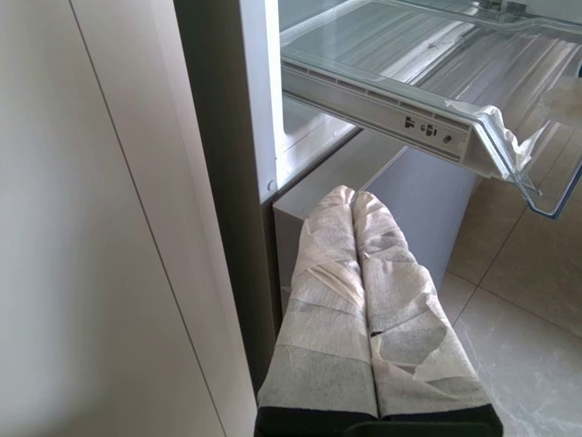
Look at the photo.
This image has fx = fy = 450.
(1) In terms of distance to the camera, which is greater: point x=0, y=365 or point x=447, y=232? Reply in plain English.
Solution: Point x=447, y=232 is further.
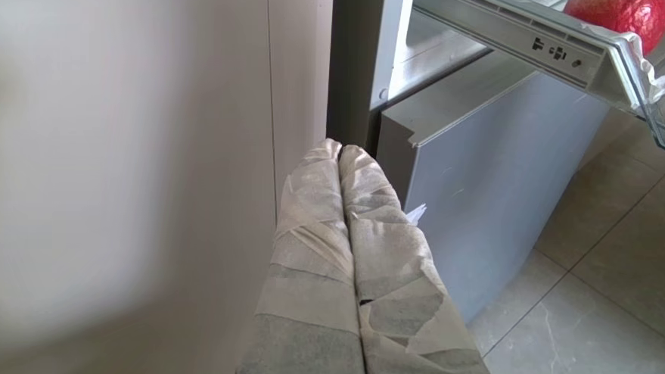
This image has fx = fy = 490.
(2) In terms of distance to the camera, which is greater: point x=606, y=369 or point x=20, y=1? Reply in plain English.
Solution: Point x=606, y=369 is further.
